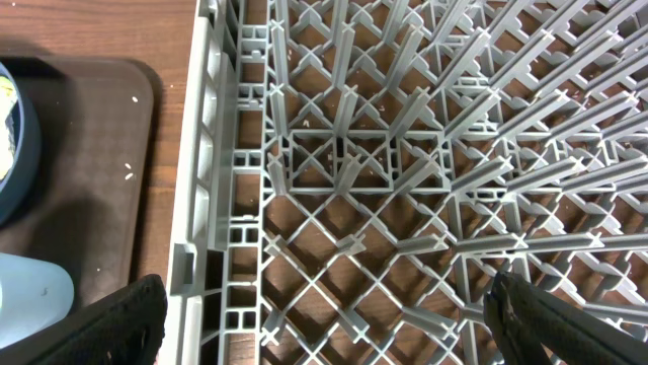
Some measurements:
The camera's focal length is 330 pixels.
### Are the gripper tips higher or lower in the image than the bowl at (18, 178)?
Lower.

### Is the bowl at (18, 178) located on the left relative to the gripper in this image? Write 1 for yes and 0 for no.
1

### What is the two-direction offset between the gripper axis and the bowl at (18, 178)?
237 mm left, 33 mm down.

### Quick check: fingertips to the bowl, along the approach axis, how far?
About 158 mm.

